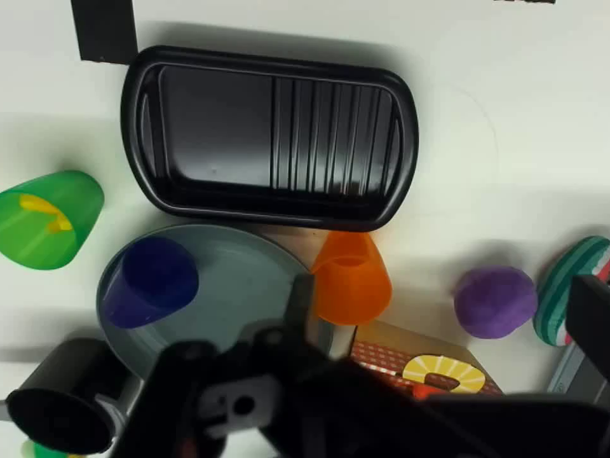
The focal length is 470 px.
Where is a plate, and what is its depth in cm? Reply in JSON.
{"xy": [241, 285], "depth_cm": 51.4}
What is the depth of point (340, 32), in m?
0.387
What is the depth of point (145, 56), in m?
0.375
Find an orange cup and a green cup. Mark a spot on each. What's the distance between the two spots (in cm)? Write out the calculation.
Orange cup: pixel (352, 280), depth ≈ 48.6 cm
Green cup: pixel (43, 219), depth ≈ 44.2 cm
Gap across the image ≈ 29.9 cm
Depth gap = 48.6 − 44.2 = 4.4 cm
Straight-line distance = √(gap across the image² + depth gap²) = √(29.9² + 4.4²) = 30.2 cm
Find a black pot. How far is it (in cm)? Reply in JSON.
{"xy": [72, 397], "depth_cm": 47.7}
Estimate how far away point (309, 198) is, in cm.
46.3
